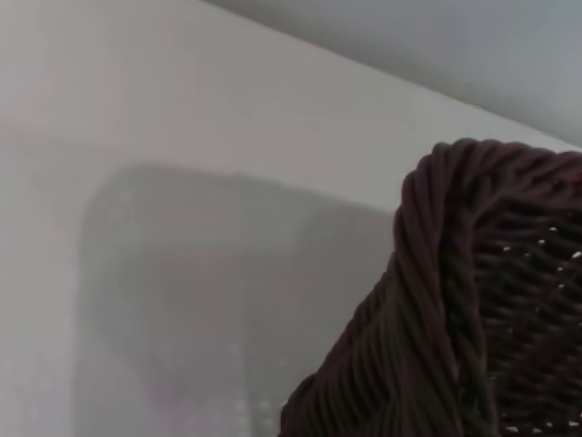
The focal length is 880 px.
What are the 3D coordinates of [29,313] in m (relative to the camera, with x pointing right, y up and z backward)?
(-0.088, -0.032, -0.292)

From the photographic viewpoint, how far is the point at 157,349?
31.3 cm

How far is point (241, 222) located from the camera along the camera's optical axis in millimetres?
363

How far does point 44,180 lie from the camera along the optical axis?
31.9 centimetres

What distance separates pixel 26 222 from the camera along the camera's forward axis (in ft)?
1.008

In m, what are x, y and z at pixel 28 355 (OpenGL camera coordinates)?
(-0.086, -0.045, -0.285)

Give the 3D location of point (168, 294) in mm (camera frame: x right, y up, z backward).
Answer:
(-46, -29, -327)

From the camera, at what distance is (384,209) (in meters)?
0.420

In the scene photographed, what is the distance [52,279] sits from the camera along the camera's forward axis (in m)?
0.303

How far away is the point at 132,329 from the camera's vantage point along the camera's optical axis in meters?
0.312

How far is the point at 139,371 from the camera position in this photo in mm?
305

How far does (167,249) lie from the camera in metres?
0.336
